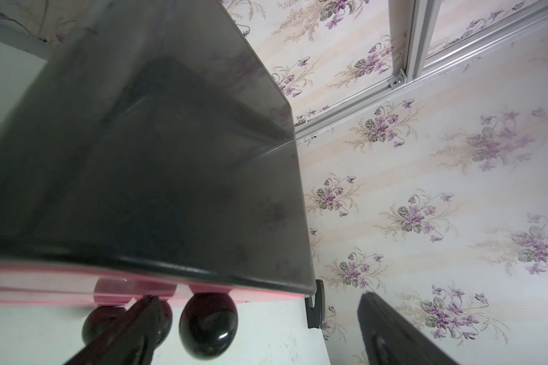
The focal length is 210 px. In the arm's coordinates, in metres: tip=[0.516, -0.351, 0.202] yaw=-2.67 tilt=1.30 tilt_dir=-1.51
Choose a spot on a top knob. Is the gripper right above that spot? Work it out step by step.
Top knob: at (209, 324)
Going straight down, the gripper lands at: (221, 308)
Offset right in the picture ≈ -0.005 m
Offset up in the picture ≈ -0.007 m
Picture right, in the arm's axes = (cos(yaw), sin(yaw)) = (cos(-2.67), sin(-2.67)) = (-0.891, -0.454)
Picture up, in the arm's axes = (-sin(yaw), cos(yaw)) = (0.454, -0.891)
Move = offset right × picture right + offset up × picture up = -0.005 × (-0.891, -0.454) + (-0.007) × (0.454, -0.891) = (0.001, 0.009) m
Goal = tip + move = (0.516, -0.351) + (0.001, 0.009) = (0.517, -0.342) m
Length of the move = √(0.001² + 0.009²) = 0.009 m
Lined up (within 0.02 m)? 0.009 < 0.02, so yes
